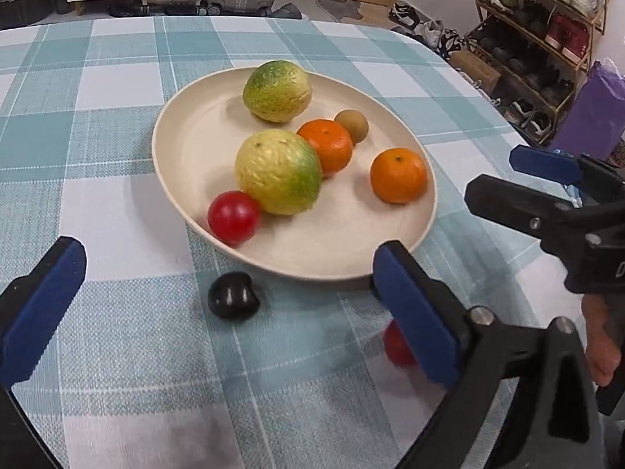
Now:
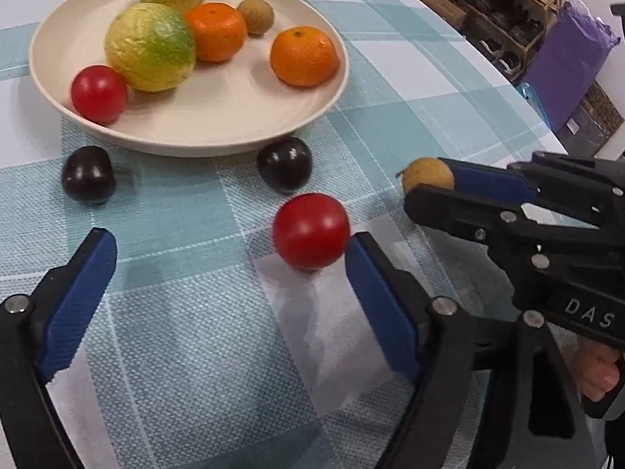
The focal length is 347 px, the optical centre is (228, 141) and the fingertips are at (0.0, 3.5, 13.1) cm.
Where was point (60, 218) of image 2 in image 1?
[203, 333]
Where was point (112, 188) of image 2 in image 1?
[257, 311]
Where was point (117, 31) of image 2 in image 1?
[257, 162]
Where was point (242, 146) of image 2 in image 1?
[363, 273]
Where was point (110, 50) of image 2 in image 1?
[247, 177]
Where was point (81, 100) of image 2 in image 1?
[223, 227]
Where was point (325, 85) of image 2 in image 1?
[416, 202]
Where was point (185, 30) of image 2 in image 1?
[316, 163]
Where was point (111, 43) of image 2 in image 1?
[249, 171]
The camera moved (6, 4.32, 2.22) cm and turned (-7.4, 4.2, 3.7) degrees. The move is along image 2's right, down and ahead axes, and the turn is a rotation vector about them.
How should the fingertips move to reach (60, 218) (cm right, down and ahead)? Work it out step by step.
Same point in image 1: (203, 333)
Lens distortion: too large to triangulate
Depth by eye ≈ 14.6 cm
Right of the camera ≈ -7.9 cm
Down from the camera ≈ 3.6 cm
From the fingertips = (right, down, depth) - fingertips = (-7.9, 3.6, 14.6) - (0.0, 3.5, 13.1) = (-7.9, 0.1, 1.5) cm
Between the fingers? no
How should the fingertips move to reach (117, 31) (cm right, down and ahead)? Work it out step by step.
Same point in image 1: (257, 162)
Lens distortion: too large to triangulate
Depth by eye ≈ 17.6 cm
Right of the camera ≈ -6.1 cm
Down from the camera ≈ -6.0 cm
From the fingertips = (right, down, depth) - fingertips = (-6.1, -6.0, 17.6) - (0.0, 3.5, 13.1) = (-6.1, -9.5, 4.5) cm
Between the fingers? no
